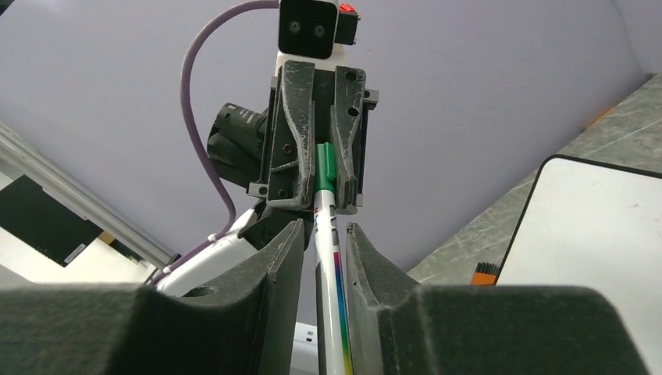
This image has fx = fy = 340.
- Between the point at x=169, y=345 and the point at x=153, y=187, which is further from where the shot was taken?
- the point at x=153, y=187
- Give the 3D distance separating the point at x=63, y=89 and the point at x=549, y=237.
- 81.7 centimetres
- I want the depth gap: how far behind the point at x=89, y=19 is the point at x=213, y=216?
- 14.7 centimetres
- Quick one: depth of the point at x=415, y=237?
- 78.7 centimetres
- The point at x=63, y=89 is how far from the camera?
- 59.9 centimetres
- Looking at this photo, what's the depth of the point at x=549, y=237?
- 43.3 centimetres
